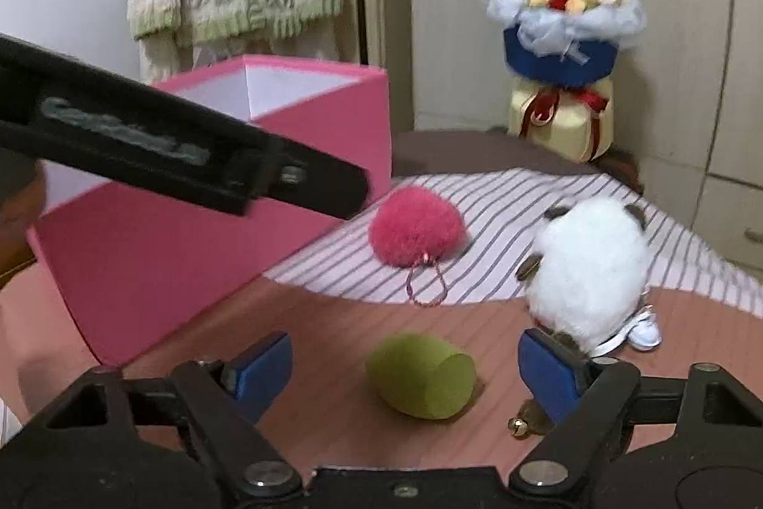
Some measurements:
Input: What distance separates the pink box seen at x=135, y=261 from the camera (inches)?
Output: roughly 9.1 in
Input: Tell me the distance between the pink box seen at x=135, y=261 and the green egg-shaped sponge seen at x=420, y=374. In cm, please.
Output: roughly 16.8 cm
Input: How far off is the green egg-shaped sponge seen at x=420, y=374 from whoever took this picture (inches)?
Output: roughly 7.9 in
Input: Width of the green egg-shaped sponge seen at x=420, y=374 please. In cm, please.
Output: roughly 5.2 cm
